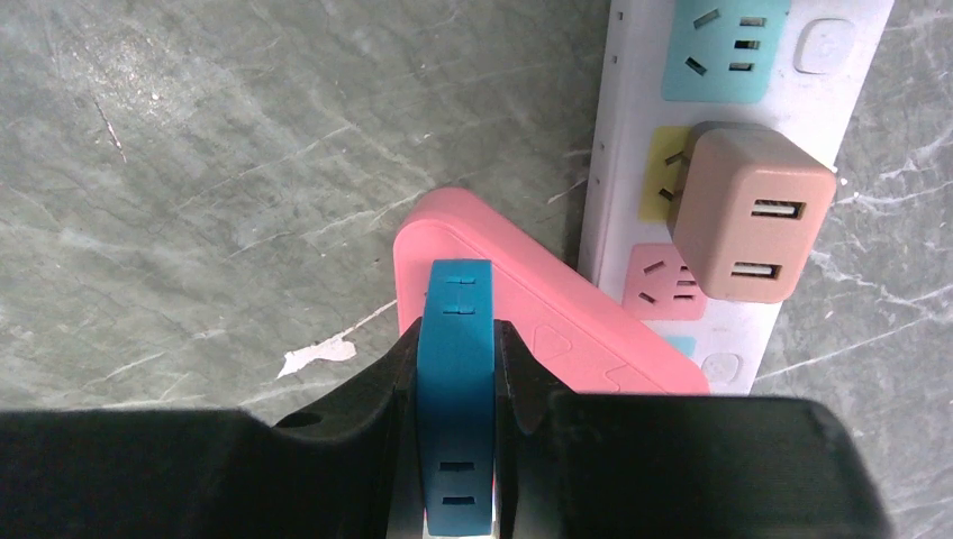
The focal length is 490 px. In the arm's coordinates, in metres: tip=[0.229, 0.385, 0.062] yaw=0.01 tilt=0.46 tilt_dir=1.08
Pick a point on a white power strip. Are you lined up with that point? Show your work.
White power strip: pixel (832, 30)
Going straight down, the gripper lands at: (440, 255)
Gap right in the image ≈ 0.116 m
Gap up in the image ≈ 0.082 m
Image right, in the arm's axes = (cos(yaw), sin(yaw)) = (cos(0.01), sin(0.01)) = (1.000, 0.010)
Image up, in the arm's axes = (-sin(yaw), cos(yaw)) = (-0.010, 1.000)
Move = gap right × image right + gap up × image up = 0.116 × (1.000, 0.010) + 0.082 × (-0.010, 1.000) = (0.115, 0.083) m
New position = tip + move = (0.229, 0.385) + (0.115, 0.083) = (0.344, 0.468) m
Length of the move = √(0.115² + 0.083²) = 0.142 m
Lined up (within 0.02 m)? 0.142 ≥ 0.02, so no
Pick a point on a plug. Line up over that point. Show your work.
Plug: pixel (752, 197)
Going straight down, the gripper lands at: (440, 255)
Gap right in the image ≈ 0.070 m
Gap up in the image ≈ 0.043 m
Image right, in the arm's axes = (cos(yaw), sin(yaw)) = (cos(0.01), sin(0.01)) = (1.000, 0.010)
Image up, in the arm's axes = (-sin(yaw), cos(yaw)) = (-0.010, 1.000)
Move = gap right × image right + gap up × image up = 0.070 × (1.000, 0.010) + 0.043 × (-0.010, 1.000) = (0.070, 0.044) m
New position = tip + move = (0.229, 0.385) + (0.070, 0.044) = (0.299, 0.429) m
Length of the move = √(0.070² + 0.044²) = 0.083 m
Already lined up (within 0.02 m)? 0.083 ≥ 0.02, so no
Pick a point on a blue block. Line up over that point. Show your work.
Blue block: pixel (454, 348)
Going straight down, the gripper lands at: (440, 255)
Gap right in the image ≈ -0.011 m (measured parallel to the ground, though from here the point appears right of the landing spot)
Gap up in the image ≈ 0.021 m (measured parallel to the ground, though from here the point appears below the landing spot)
Image right, in the arm's axes = (cos(yaw), sin(yaw)) = (cos(0.01), sin(0.01)) = (1.000, 0.010)
Image up, in the arm's axes = (-sin(yaw), cos(yaw)) = (-0.010, 1.000)
Move = gap right × image right + gap up × image up = -0.011 × (1.000, 0.010) + 0.021 × (-0.010, 1.000) = (-0.011, 0.021) m
New position = tip + move = (0.229, 0.385) + (-0.011, 0.021) = (0.218, 0.406) m
Length of the move = √((-0.011)² + 0.021²) = 0.024 m
Already lined up (within 0.02 m)? 0.024 ≥ 0.02, so no
